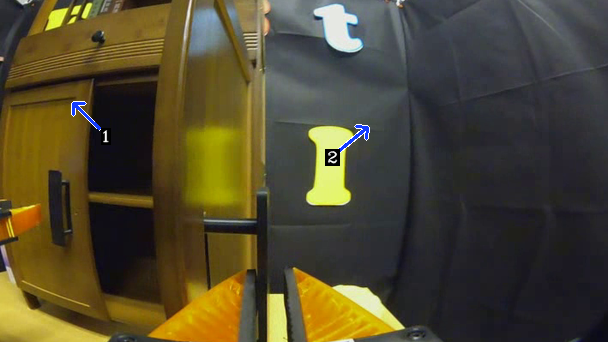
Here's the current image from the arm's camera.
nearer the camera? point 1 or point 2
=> point 1
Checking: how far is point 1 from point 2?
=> 93.4 centimeters
